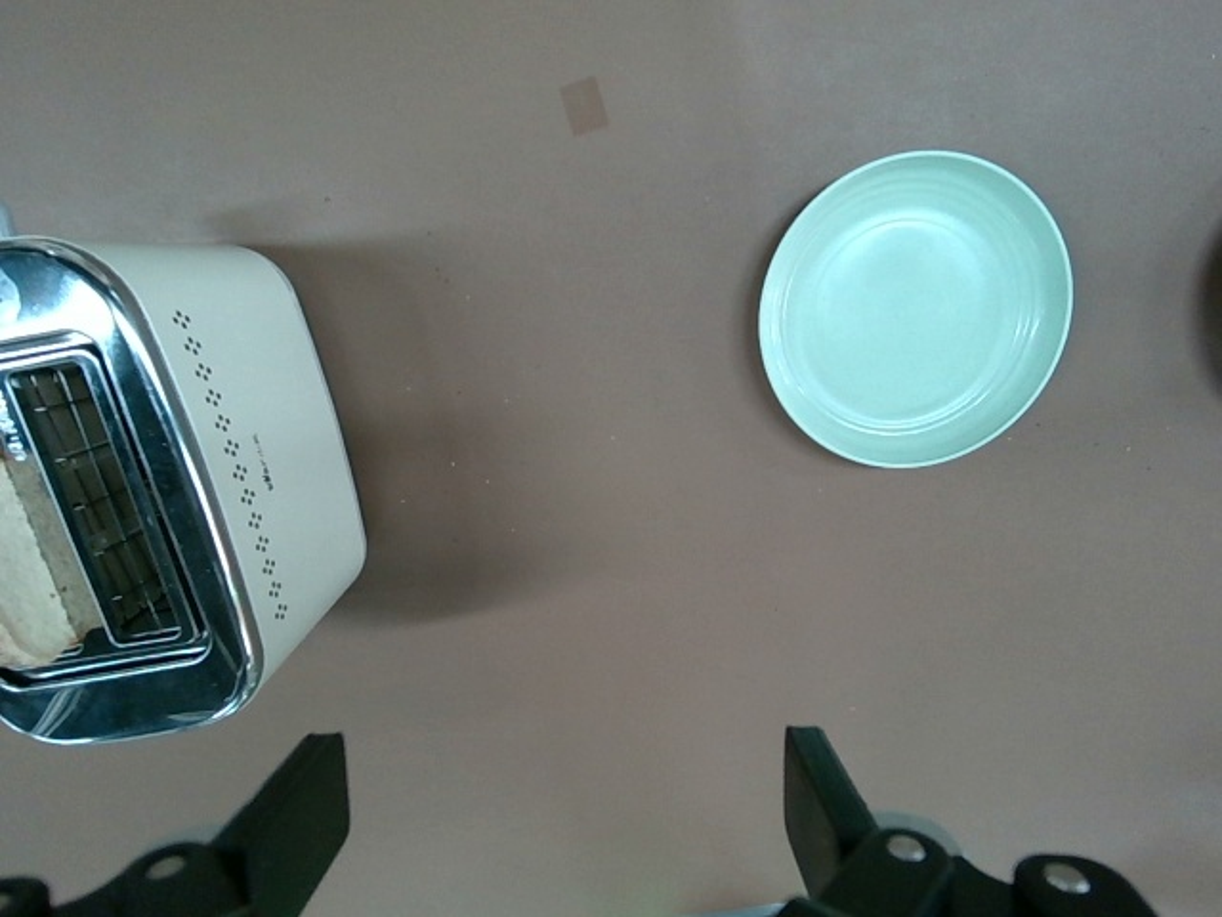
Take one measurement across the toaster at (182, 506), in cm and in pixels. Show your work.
Actual size ≈ 25.3 cm
Edge pixels: (182, 247), (182, 728)
Size in the image = 728 - 247 = 481 px
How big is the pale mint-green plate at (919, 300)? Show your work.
Actual size ≈ 19.9 cm
Edge pixels: (916, 151), (916, 465)
Size in the image = 465 - 151 = 314 px
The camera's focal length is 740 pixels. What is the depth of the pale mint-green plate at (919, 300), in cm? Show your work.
Distance = focal length * actual size / size in the image = 740 * 19.9 / 314 = 46.9 cm
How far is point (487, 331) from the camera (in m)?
0.50
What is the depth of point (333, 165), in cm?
47.3
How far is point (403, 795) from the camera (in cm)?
60.4
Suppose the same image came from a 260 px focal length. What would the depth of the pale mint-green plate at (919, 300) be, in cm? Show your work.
Distance = focal length * actual size / size in the image = 260 * 19.9 / 314 = 16.5 cm
